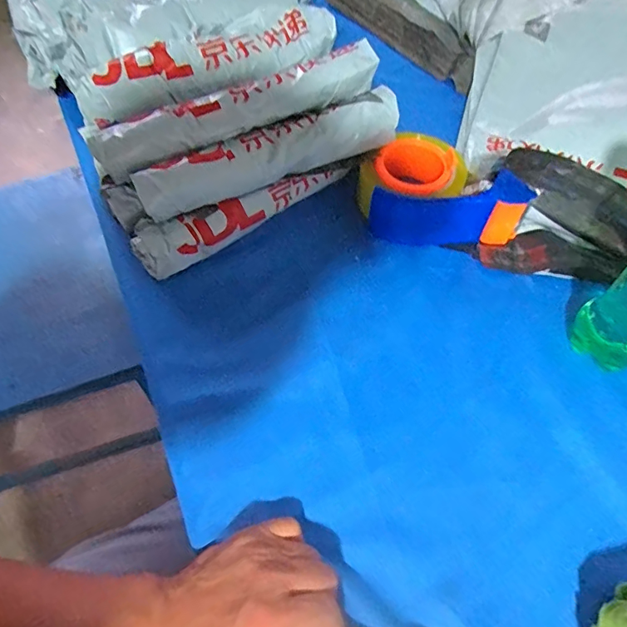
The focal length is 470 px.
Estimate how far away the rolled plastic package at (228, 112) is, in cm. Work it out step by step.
Opposite edges: (93, 157), (376, 69)
True span ≈ 26.9 cm
Span in pixels = √((376 - 93)² + (157 - 69)²) = 296 px
Depth = focal length × true span / span in pixels = 470 × 26.9 / 296 = 42.7 cm
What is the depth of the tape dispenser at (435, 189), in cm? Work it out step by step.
Opposite edges: (360, 165), (514, 235)
True span ≈ 17.0 cm
Span in pixels = √((514 - 360)² + (235 - 165)²) = 169 px
Depth = focal length × true span / span in pixels = 470 × 17.0 / 169 = 47.3 cm
